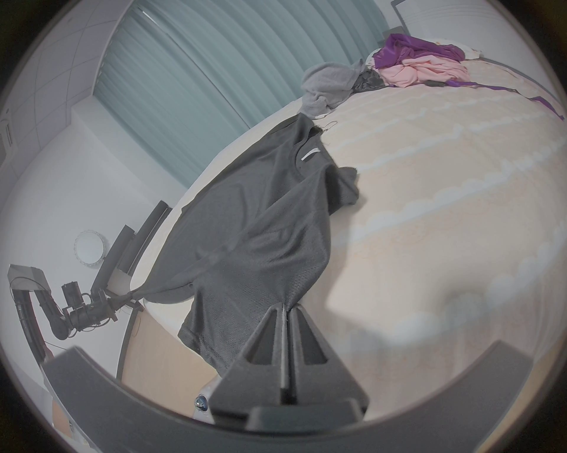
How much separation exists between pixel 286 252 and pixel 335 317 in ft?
0.204

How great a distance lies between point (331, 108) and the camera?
34.6cm

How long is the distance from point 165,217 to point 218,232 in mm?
2429

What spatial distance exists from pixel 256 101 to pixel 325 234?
1.721 metres

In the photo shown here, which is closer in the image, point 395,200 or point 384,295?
point 384,295

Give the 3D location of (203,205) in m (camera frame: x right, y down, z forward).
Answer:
(-0.227, -0.061, 0.405)

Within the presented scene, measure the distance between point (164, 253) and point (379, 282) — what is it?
0.533 meters

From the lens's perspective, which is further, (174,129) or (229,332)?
(174,129)

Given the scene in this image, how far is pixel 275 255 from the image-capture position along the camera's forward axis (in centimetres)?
13.2

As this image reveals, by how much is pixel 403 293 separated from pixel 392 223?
5.2cm

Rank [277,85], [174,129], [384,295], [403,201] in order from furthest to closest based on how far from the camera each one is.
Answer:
[174,129], [277,85], [403,201], [384,295]

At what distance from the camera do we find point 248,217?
214mm

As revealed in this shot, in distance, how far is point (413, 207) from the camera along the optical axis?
0.095 metres

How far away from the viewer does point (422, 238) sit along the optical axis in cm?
8.1

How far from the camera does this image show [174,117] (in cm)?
140.0

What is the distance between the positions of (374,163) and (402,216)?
7.9cm

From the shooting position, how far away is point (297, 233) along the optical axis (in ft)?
0.422

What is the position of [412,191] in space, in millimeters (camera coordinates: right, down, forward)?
(108, -29, 102)

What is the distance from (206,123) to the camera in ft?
4.843

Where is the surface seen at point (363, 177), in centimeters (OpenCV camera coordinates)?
(8.4, -5.1, 14.4)

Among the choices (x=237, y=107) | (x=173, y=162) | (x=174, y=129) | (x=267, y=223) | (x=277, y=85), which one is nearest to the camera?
(x=267, y=223)

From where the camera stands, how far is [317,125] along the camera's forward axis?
12.00 inches
